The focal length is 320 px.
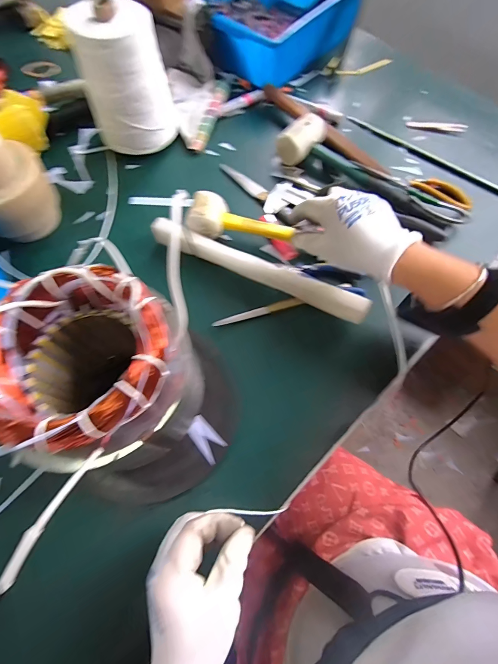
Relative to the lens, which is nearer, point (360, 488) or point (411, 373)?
point (360, 488)

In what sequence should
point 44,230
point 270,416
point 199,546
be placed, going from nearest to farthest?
1. point 199,546
2. point 270,416
3. point 44,230

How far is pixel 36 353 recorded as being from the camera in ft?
0.83

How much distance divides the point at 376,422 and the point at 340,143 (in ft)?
3.00

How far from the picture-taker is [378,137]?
21.93 inches

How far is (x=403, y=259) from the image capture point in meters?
0.31

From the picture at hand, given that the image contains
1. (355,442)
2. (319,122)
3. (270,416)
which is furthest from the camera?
(355,442)

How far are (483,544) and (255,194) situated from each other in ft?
1.91

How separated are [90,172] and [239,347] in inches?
15.08

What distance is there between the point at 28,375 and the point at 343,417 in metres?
0.34

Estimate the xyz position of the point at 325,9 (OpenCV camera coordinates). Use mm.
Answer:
(136, -570, 567)

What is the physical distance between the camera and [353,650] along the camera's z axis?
29.6 cm

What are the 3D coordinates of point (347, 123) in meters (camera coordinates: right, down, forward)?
(0.175, -0.371, 0.572)

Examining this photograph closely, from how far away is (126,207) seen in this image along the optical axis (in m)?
0.49

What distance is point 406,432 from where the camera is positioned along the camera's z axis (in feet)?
3.69

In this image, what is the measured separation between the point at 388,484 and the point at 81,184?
664 mm

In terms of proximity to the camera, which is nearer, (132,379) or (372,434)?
(132,379)

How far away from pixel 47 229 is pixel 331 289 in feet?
1.33

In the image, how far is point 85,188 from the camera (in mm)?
504

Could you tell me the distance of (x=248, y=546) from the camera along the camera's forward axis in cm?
27.3

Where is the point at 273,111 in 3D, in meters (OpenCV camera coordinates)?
(0.046, -0.407, 0.592)

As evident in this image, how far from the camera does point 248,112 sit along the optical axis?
58.6cm

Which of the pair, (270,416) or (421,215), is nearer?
(270,416)
